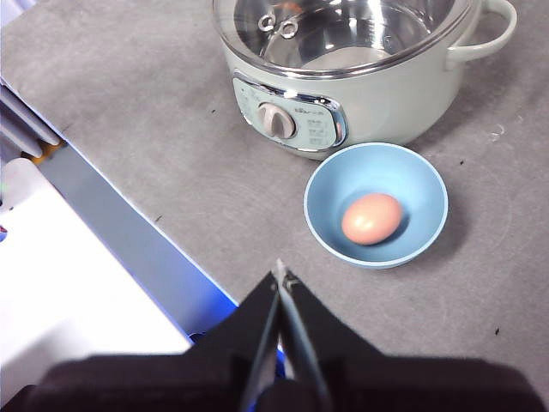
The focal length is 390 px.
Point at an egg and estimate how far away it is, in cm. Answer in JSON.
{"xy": [372, 218], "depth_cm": 34.0}
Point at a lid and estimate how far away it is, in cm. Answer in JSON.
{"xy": [310, 39], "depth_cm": 45.7}
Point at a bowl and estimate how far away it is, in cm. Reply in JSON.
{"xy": [363, 169], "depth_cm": 37.3}
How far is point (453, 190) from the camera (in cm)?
38.2
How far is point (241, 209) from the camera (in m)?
0.416
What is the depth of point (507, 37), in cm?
30.3
